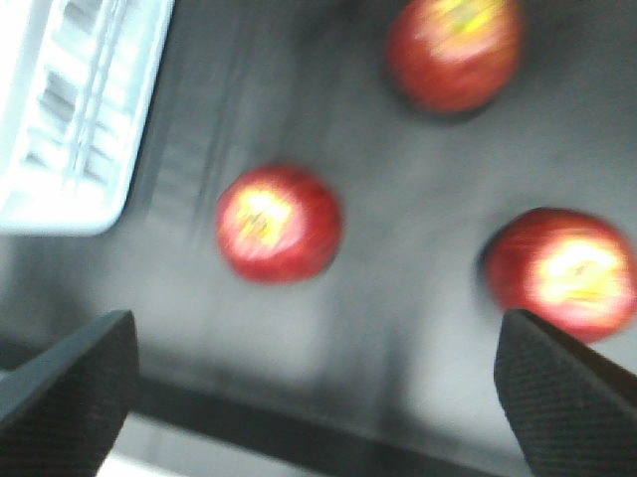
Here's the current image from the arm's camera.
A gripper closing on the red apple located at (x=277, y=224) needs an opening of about 6.5 centimeters.
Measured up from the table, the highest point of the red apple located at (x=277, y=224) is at 7.9 centimeters.
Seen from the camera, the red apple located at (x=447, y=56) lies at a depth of 25.9 centimeters.
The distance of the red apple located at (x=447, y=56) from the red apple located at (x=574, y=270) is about 12.4 centimeters.
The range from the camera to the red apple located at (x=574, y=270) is 23.2 centimeters.
